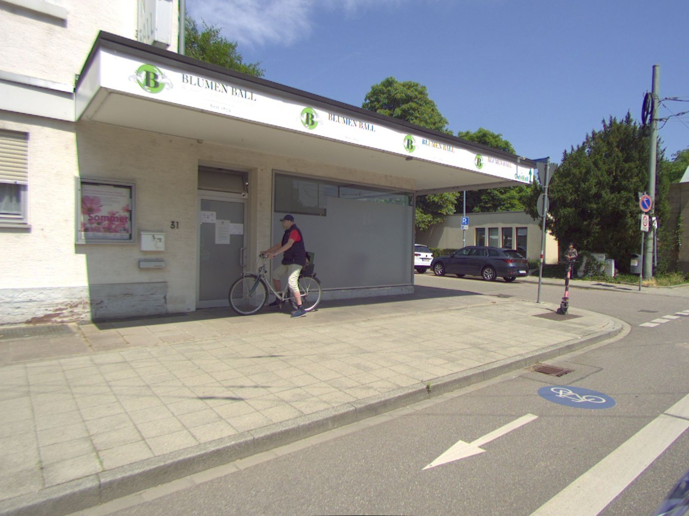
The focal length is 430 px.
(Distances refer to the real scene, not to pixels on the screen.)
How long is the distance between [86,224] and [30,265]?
36.3 inches

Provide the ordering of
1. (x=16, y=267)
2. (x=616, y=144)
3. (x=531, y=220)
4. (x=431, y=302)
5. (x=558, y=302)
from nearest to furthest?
(x=16, y=267)
(x=431, y=302)
(x=558, y=302)
(x=616, y=144)
(x=531, y=220)

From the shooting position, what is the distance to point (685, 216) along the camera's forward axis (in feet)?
61.0

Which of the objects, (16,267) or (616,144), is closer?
(16,267)

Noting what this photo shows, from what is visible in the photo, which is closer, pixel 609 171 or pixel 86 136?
pixel 86 136

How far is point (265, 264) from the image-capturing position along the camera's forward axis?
26.7 ft

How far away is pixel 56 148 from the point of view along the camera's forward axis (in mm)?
6619

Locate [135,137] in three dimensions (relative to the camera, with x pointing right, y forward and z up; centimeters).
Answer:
(-347, 727, 194)

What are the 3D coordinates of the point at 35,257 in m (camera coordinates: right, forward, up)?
(-4.54, 6.50, 0.01)

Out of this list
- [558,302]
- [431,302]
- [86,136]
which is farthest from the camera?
[558,302]

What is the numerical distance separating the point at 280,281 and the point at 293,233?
3.16ft

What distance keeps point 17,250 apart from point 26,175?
3.44 feet

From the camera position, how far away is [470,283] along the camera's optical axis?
53.1ft

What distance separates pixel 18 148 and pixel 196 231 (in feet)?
9.30

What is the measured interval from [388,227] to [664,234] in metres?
14.5

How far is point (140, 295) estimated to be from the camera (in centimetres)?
738

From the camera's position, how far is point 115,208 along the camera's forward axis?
712cm

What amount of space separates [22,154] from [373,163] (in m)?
6.29

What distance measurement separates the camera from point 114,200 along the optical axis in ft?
23.4

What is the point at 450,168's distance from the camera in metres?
10.0

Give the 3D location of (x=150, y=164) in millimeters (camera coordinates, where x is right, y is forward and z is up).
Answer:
(-3303, 7453, 1553)

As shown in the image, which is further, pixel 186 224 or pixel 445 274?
pixel 445 274

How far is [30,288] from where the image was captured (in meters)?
6.47
